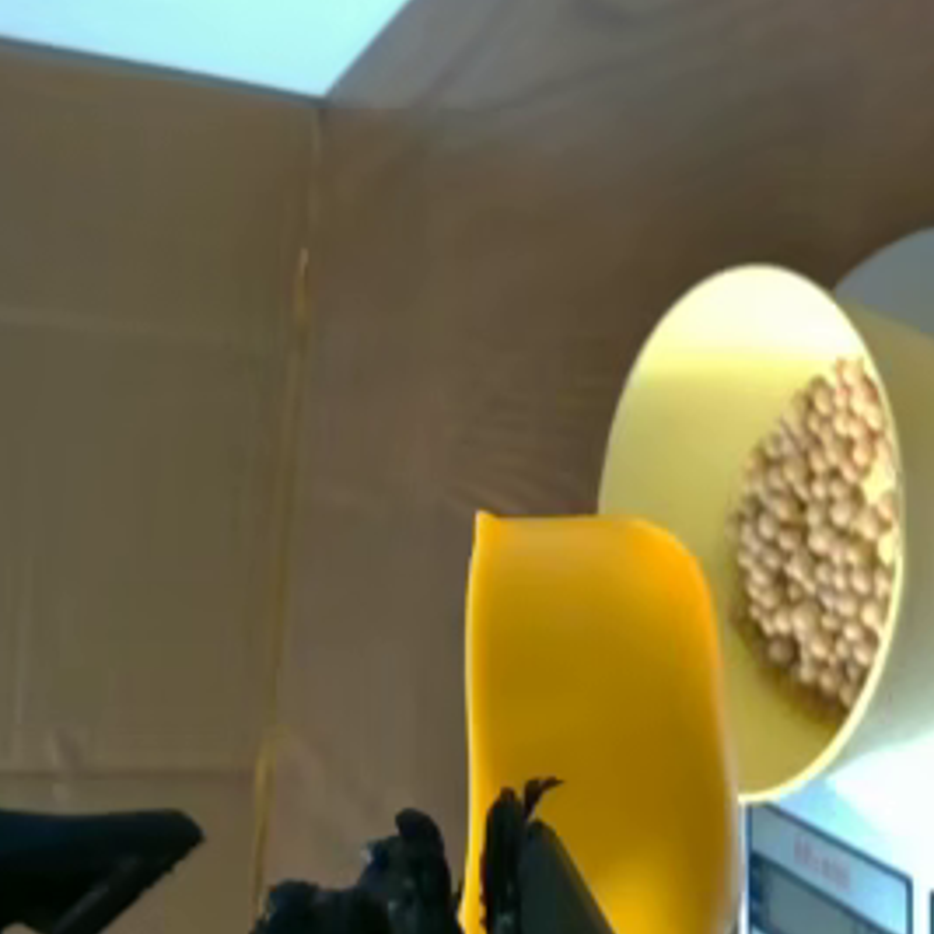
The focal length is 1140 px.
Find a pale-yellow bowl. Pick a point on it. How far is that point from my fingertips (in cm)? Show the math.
Where the fingertips would meet: at (431, 925), depth ≈ 9.5 cm
Pale-yellow bowl: at (743, 341), depth ≈ 27.9 cm
Forward = object depth - fingertip depth = 27.9 - 9.5 = 18.4 cm
Right of the fingertips ≈ 7.6 cm
Down from the fingertips ≈ -7.6 cm
Straight-line distance = sqrt(forward^2 + right^2 + down^2) = sqrt(18.4^2 + 7.6^2 + (-7.6)^2) = 21.3 cm
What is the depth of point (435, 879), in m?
0.09
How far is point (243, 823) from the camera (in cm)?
101.2
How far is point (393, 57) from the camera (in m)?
0.80
